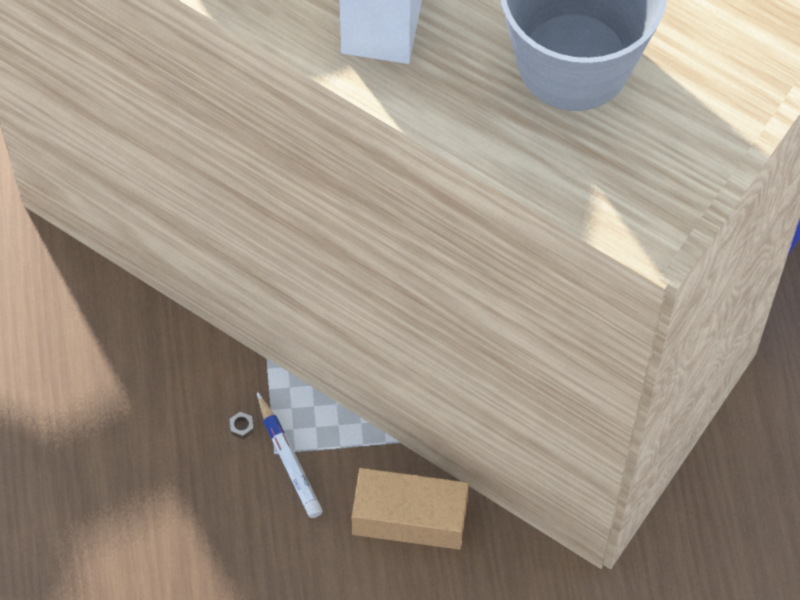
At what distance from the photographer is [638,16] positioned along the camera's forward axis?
4.742 ft

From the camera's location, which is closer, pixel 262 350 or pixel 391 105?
pixel 391 105

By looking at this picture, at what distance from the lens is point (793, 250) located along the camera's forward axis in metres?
1.941

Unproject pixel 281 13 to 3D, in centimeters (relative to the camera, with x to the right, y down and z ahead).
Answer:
(-6.8, -16.4, 148.7)

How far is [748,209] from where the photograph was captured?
1.486m

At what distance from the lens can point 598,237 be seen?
4.684 ft

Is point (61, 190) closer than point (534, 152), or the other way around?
point (534, 152)

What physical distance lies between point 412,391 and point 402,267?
0.184m

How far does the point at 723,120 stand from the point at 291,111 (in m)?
0.253

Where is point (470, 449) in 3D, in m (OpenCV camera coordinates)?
(0.049, 0.103, 1.798)

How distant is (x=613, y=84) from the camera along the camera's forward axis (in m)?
1.433

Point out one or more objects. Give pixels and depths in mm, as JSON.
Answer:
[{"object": "cup", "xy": [583, 39], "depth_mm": 1476}, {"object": "nut", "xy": [241, 418], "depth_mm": 1877}]

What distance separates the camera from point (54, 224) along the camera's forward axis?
6.381 ft

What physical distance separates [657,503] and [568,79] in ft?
1.719

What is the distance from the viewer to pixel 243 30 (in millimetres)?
1482

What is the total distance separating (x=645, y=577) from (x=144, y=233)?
0.428m

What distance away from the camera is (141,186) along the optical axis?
1.770 meters
